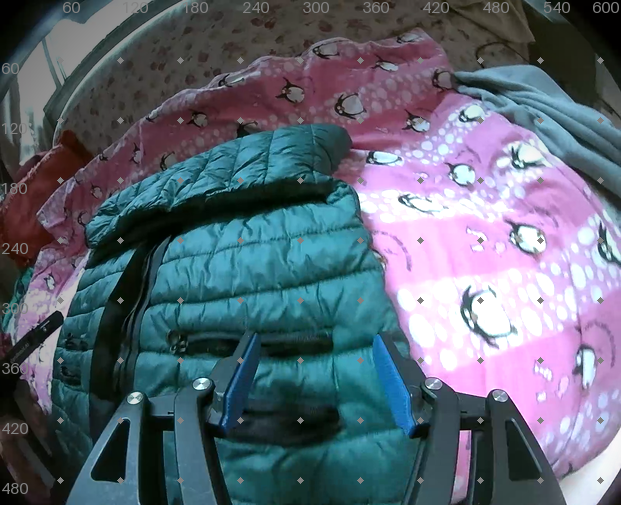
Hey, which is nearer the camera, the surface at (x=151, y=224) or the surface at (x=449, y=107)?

The surface at (x=151, y=224), by the look of it.

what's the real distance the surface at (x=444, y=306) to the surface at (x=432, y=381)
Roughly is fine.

Close to 4 inches.

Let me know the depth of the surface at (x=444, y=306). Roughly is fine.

6 inches from the camera.

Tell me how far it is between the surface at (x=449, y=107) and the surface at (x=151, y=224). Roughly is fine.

Close to 19 inches.

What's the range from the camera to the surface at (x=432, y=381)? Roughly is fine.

I'd estimate 3 inches.

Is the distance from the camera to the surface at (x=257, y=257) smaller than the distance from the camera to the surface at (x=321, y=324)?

No

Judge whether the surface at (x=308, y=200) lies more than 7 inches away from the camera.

Yes

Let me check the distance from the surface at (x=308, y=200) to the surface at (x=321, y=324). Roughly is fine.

My estimate is 5 inches.

